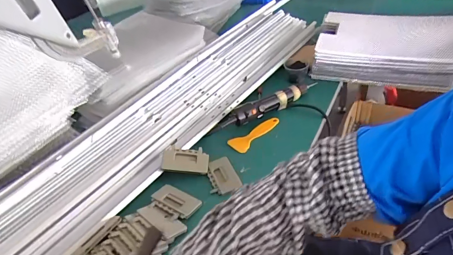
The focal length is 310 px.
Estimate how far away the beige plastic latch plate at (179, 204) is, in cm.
55.9
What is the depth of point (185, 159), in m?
0.611
